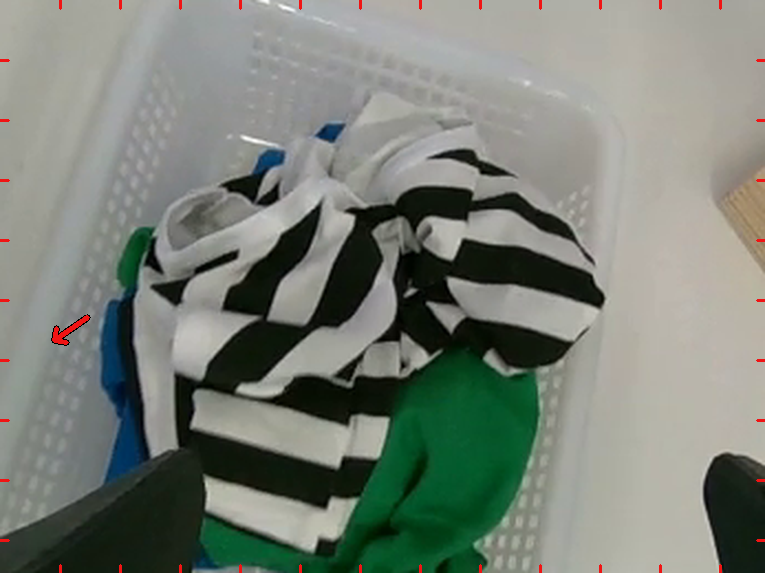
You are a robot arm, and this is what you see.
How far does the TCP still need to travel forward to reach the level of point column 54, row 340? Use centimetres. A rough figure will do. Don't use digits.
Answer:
Seventeen centimetres
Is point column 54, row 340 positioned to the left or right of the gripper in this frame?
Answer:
Left
